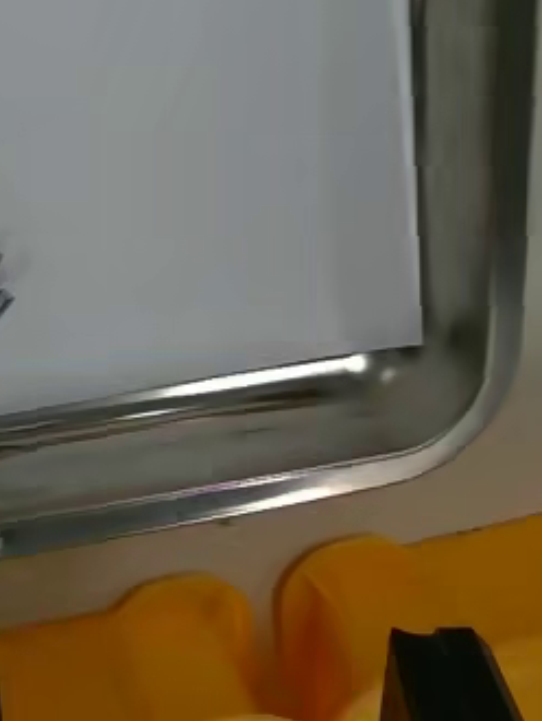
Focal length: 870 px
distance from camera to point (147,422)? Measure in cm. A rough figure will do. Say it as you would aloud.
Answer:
Twenty-seven centimetres.
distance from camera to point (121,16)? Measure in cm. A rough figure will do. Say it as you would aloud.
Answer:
Twenty-one centimetres.
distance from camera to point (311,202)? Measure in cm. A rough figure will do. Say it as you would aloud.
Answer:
Twenty-five centimetres.
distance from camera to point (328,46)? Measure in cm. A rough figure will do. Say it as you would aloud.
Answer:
Twenty-three centimetres.
